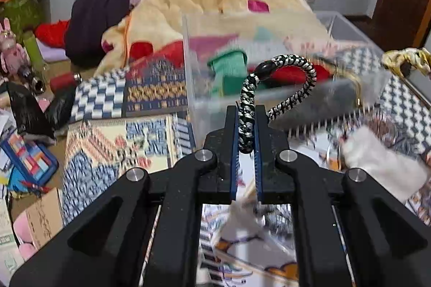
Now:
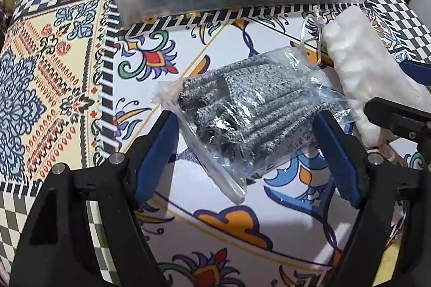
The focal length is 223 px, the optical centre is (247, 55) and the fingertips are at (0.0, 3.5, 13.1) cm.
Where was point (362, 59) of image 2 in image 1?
[368, 164]
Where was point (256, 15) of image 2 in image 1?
[293, 136]
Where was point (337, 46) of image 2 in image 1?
[351, 158]
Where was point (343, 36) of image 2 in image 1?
[356, 151]
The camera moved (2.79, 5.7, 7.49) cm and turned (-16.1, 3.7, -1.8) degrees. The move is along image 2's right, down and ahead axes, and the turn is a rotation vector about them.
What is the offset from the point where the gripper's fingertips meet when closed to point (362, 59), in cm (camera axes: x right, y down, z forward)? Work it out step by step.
Same point in image 1: (368, 164)
Lens distortion: too large to triangulate
Depth ≈ 13.3 cm
Right of the camera ≈ 7.6 cm
Down from the camera ≈ 0.2 cm
Offset = (right, down, depth) - fingertips = (7.6, 0.2, 13.3) - (0.0, 3.5, 13.1) = (7.6, -3.3, 0.2) cm
Between the fingers? no
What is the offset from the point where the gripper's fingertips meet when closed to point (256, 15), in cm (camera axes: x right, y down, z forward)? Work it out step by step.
Same point in image 1: (293, 136)
Lens distortion: too large to triangulate
Depth ≈ 18.8 cm
Right of the camera = (x - centre x) * depth / focal length = (256 - 247) * 18.8 / 223 = 0.8 cm
Down from the camera = (y - centre y) * depth / focal length = (15 - 55) * 18.8 / 223 = -3.4 cm
Offset = (right, down, depth) - fingertips = (0.8, -3.4, 18.8) - (0.0, 3.5, 13.1) = (0.8, -6.9, 5.7) cm
Between the fingers? no
